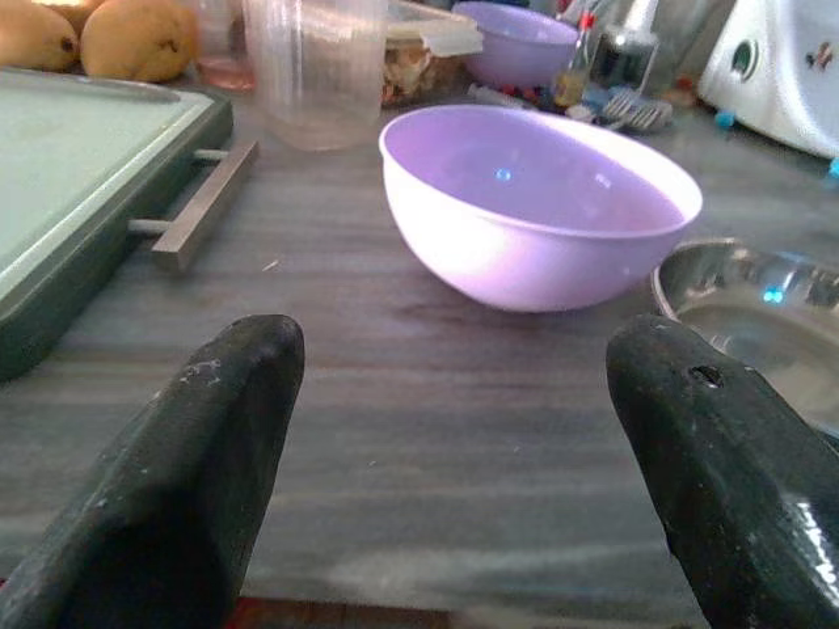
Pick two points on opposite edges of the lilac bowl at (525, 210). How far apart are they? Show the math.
True span ≈ 11.6 cm
Edges: (386, 195), (687, 228)
Span in pixels = √((687 − 386)² + (228 − 195)²) = 303 px
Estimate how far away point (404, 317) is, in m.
0.231
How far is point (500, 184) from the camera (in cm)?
28.4
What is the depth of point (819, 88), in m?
0.460
